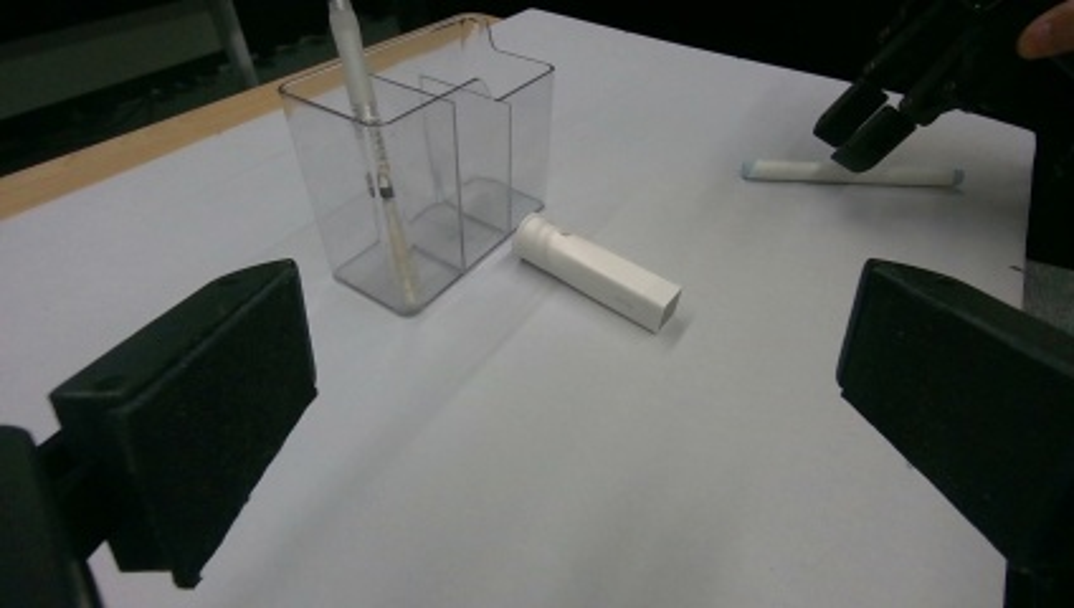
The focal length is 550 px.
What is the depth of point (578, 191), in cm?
36.1
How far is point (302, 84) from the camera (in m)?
0.237
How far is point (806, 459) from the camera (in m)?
0.219
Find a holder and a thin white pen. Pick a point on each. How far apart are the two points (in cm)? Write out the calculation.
Holder: at (464, 95), depth ≈ 23.4 cm
Thin white pen: at (368, 97), depth ≈ 24.7 cm
Difference in the image plane ≈ 4.5 cm
Depth difference = 24.7 − 23.4 = 1.3 cm
Total distance = √(difference in the image plane² + depth difference²) = √(4.5² + 1.3²) = 4.7 cm
